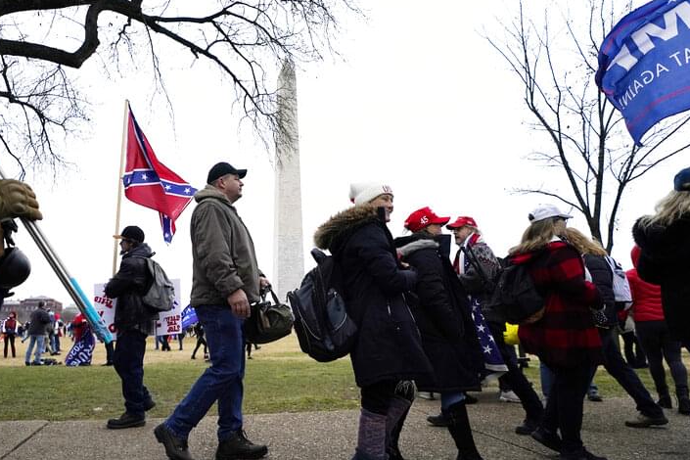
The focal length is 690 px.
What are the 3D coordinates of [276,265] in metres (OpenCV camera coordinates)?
(-3.26, 1.69, 32.51)

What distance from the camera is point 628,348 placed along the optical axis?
33.7 ft

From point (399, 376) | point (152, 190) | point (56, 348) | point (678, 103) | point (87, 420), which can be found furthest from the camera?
point (56, 348)

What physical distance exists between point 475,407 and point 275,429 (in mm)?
2154

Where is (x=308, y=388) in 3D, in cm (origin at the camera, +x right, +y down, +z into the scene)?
(-43, 187, 816)

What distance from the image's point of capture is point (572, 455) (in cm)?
412

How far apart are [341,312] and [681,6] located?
9.67 feet

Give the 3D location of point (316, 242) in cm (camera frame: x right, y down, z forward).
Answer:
(-15, 7, 371)

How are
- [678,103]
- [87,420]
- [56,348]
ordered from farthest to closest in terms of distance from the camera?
[56,348], [87,420], [678,103]

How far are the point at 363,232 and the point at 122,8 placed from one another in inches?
365

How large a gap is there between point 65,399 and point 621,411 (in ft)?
18.6

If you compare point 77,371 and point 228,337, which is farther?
point 77,371

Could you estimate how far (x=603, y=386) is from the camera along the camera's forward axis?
7.71 meters

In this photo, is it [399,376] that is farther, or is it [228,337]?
[228,337]

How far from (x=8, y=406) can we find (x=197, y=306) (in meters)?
3.65

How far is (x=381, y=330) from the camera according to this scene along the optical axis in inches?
133

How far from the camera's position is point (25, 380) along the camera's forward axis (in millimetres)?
9622

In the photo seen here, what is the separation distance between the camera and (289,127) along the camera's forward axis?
1199 centimetres

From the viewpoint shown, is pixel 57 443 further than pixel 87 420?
No

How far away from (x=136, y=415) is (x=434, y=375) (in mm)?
3112

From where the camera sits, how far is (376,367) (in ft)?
10.8

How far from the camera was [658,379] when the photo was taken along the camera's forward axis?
21.4ft

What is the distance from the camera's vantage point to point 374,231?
3.54 meters
